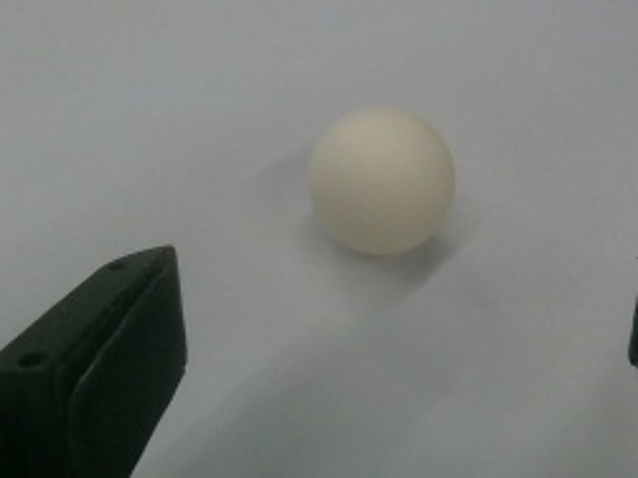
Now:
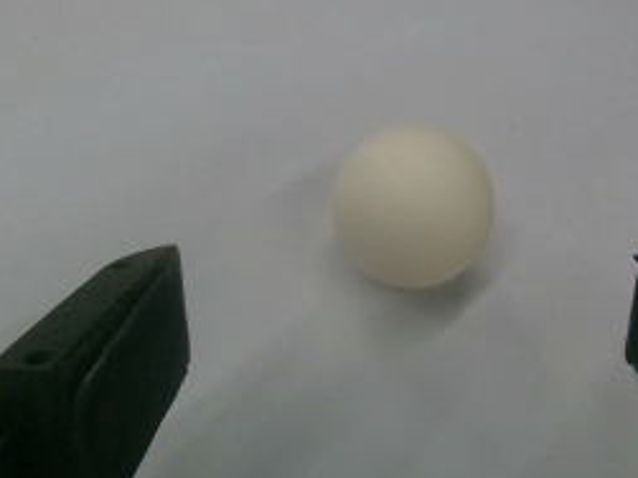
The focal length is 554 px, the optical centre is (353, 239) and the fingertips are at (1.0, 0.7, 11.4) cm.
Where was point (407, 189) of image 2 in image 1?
[375, 164]
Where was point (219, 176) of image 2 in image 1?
[207, 166]
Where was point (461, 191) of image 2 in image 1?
[424, 166]
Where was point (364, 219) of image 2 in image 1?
[338, 195]
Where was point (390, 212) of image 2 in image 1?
[360, 186]
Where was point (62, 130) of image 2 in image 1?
[57, 124]
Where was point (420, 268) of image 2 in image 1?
[389, 238]
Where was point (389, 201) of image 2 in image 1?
[359, 176]
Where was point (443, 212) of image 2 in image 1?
[407, 184]
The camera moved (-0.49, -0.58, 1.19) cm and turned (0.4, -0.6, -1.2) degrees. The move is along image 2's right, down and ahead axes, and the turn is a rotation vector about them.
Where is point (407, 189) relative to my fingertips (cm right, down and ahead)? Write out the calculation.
In image 1: (375, 164)
Lens distortion: small
With the camera's turn undone = (375, 164) rotated by (-0.4, 0.6, 1.2) degrees = (382, 168)
Parallax in x = 382 - 407 = -25 px
Pixels from centre = 382 - 353 = 29 px
Depth = (focal length × move right - pixels from centre × move ahead) / parallax = (554 × (-0.49) - 29 × 1.19) / (-25) = (-271.46 - 34.51) / (-25) = -305.97 / (-25) = 12.2 cm
Right of the camera = (x - centre x) × depth / focal length = (407 - 353) × 12.2 / 554 = 1.2 cm
Down from the camera = (y - centre y) × depth / focal length = (189 - 239) × 12.2 / 554 = -1.1 cm
Offset = (right, down, depth) - fingertips = (1.2, -1.1, 12.2) - (1.0, 0.7, 11.4) = (0.2, -1.8, 0.8) cm
Would closing now pinch that exact spot? maybe
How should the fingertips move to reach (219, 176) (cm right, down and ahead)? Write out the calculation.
In image 1: (207, 166)
Lens distortion: small
With the camera's turn undone = (207, 166) rotated by (-0.4, 0.6, 1.2) degrees = (215, 167)
Parallax in y = 167 - 176 = -9 px, too small to triangulate
Estimated depth ≈ 16.3 cm
Right of the camera = (x - centre x) × depth / focal length = (219 - 353) × 16.3 / 554 = -3.9 cm
Down from the camera = (y - centre y) × depth / focal length = (176 - 239) × 16.3 / 554 = -1.9 cm
Offset = (right, down, depth) - fingertips = (-3.9, -1.9, 16.3) - (1.0, 0.7, 11.4) = (-4.9, -2.6, 4.9) cm
Would closing now pinch that exact spot? no
